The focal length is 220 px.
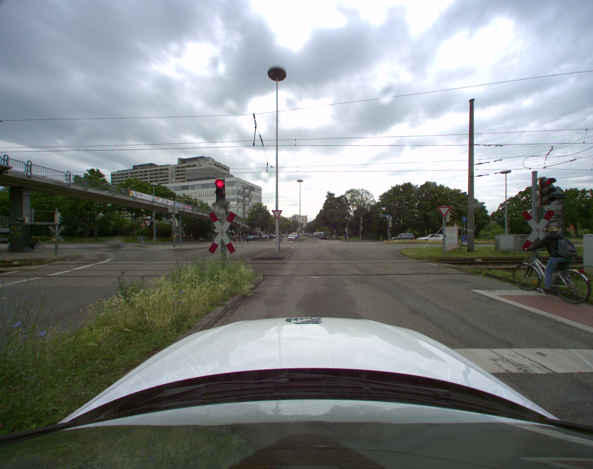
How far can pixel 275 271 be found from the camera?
9.13 m

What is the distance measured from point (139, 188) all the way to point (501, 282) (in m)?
61.0

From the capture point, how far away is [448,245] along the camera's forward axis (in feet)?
53.4

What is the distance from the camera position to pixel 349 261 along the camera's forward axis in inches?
494

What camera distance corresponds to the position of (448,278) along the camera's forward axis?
7355mm

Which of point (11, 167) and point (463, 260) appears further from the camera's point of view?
point (11, 167)

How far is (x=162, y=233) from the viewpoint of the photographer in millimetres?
63384

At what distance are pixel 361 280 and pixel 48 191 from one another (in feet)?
89.0

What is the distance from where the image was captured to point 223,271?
5.33 metres

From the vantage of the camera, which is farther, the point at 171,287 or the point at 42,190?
the point at 42,190

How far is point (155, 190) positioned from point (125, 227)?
17330 millimetres

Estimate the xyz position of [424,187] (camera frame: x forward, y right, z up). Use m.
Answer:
(54.08, 30.28, 11.01)

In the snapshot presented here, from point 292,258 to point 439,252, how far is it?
10.2m

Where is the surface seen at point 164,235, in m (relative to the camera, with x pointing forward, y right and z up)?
(64.73, -39.78, -0.65)

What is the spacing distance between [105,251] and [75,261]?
7763 mm

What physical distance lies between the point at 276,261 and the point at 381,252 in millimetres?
8415

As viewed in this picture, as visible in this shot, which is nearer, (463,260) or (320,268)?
(320,268)

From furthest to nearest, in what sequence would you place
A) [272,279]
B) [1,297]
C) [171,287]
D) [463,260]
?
1. [463,260]
2. [272,279]
3. [171,287]
4. [1,297]

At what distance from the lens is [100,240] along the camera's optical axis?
59.0 metres

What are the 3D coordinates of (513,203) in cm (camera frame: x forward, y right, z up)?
(5499, 5268, 726)

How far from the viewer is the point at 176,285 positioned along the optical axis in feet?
13.2

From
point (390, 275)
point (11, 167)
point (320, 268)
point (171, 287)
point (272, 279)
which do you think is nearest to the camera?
point (171, 287)

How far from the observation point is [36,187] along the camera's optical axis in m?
18.2
